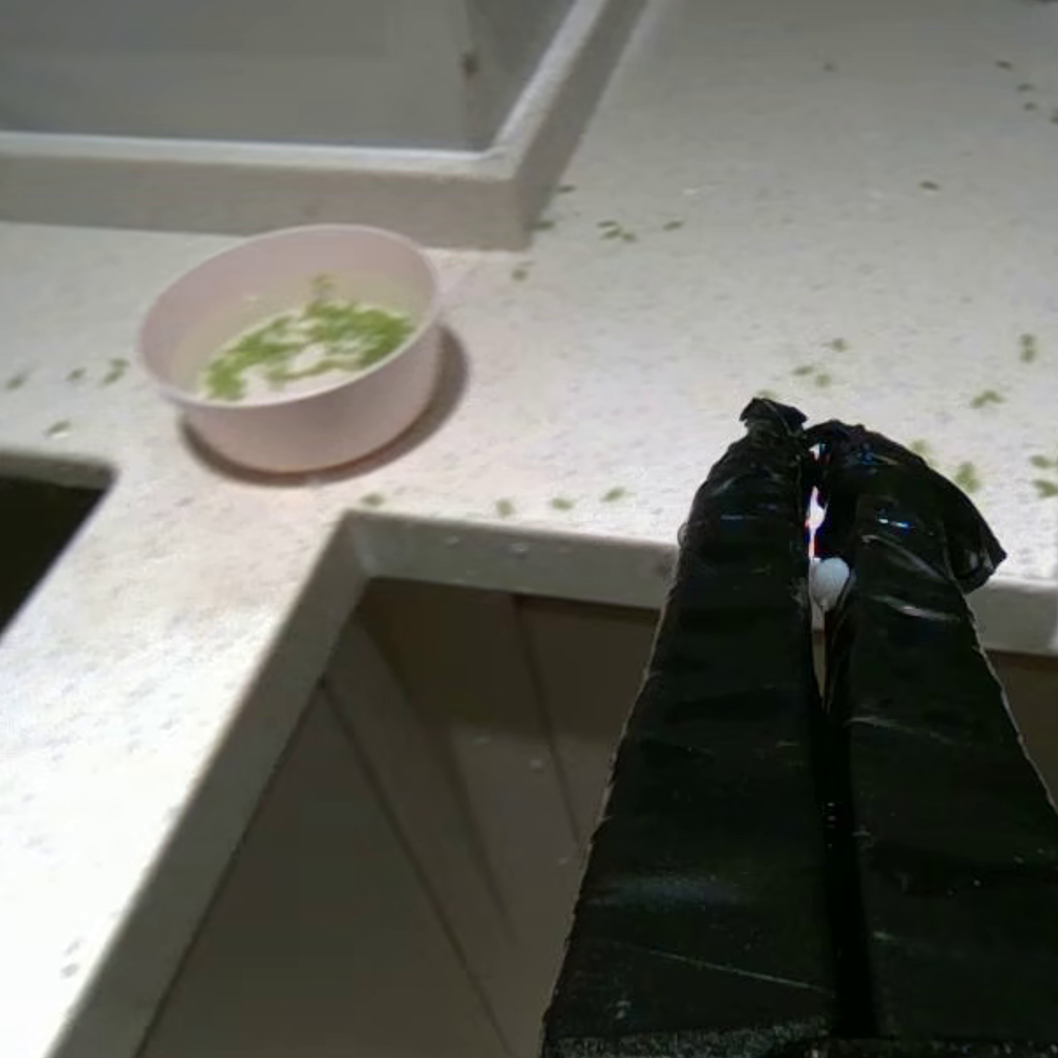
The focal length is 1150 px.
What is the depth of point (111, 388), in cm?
49.7
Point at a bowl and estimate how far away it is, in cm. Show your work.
Location: (281, 432)
Endpoints: (141, 357), (440, 341)
Size in pixels = √((440 - 141)² + (357 - 341)²) = 299 px
Real size ≈ 11.9 cm
Distance = focal length · real size / size in pixels = 1150 · 11.9 / 299 = 45.8 cm
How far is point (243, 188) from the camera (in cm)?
55.6
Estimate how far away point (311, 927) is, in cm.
49.4
